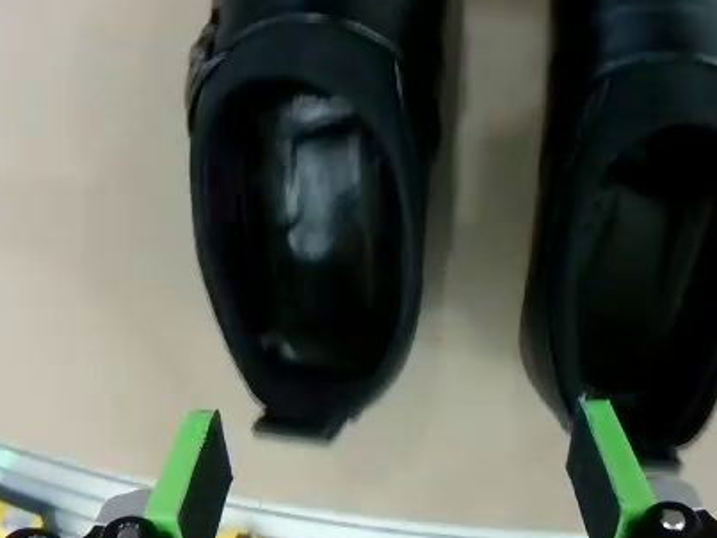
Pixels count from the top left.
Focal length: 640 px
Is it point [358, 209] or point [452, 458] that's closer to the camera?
point [358, 209]
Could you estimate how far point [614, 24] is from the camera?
6.1 inches
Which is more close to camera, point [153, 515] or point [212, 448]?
point [153, 515]
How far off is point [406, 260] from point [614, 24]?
3.4 inches
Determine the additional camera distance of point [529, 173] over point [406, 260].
2.8 inches
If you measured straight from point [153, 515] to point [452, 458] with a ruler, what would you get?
8.6 inches
